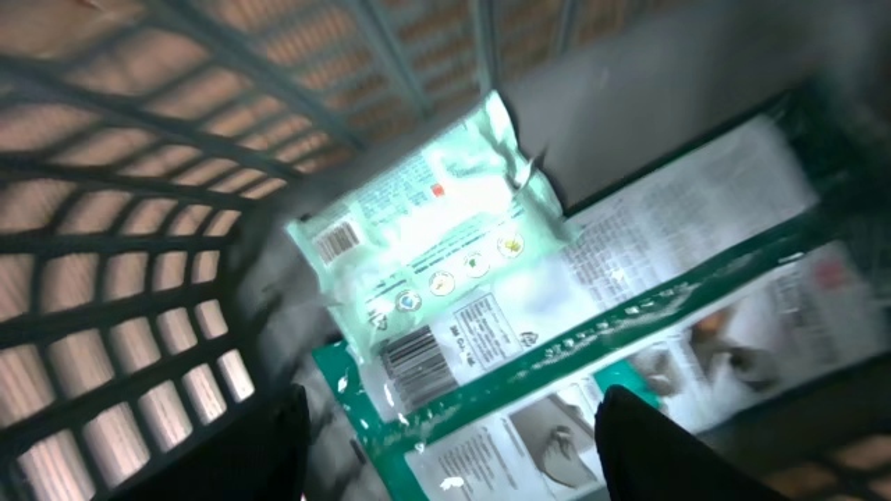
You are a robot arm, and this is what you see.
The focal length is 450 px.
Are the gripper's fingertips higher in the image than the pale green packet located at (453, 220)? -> No.
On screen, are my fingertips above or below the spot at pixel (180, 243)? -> In the camera image, the fingertips are below the spot at pixel (180, 243).
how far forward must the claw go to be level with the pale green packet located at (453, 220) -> About 13.5 centimetres, forward only.
